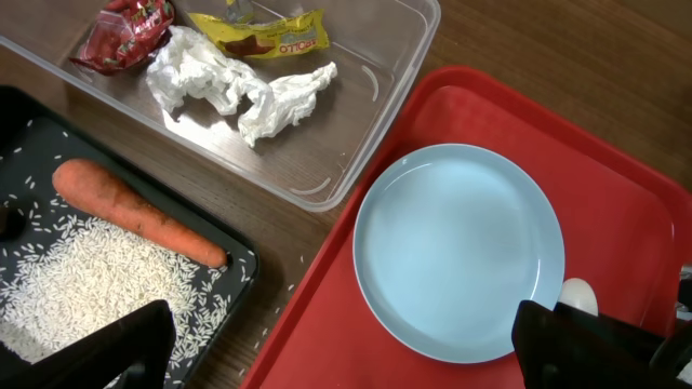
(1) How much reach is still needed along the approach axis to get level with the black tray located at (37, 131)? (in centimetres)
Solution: Something like 23.6 centimetres.
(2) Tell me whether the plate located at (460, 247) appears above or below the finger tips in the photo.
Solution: The plate located at (460, 247) appears above the finger tips in the photo.
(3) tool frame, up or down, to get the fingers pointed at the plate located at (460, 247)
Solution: In the end effector's frame, the vertical direction toward the plate located at (460, 247) is down.
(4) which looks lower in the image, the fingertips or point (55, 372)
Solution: Point (55, 372) is lower in the image.
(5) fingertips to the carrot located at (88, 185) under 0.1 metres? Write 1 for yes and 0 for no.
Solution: 0
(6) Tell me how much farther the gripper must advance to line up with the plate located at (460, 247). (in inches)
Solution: Something like 7.6 inches.
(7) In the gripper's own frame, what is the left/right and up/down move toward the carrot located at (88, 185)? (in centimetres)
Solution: It's 20.4 centimetres to the left and 4.1 centimetres down.
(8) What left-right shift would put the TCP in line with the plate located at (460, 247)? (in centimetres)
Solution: 10.3 centimetres to the right, approximately.
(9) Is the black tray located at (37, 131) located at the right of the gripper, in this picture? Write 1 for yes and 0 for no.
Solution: 0
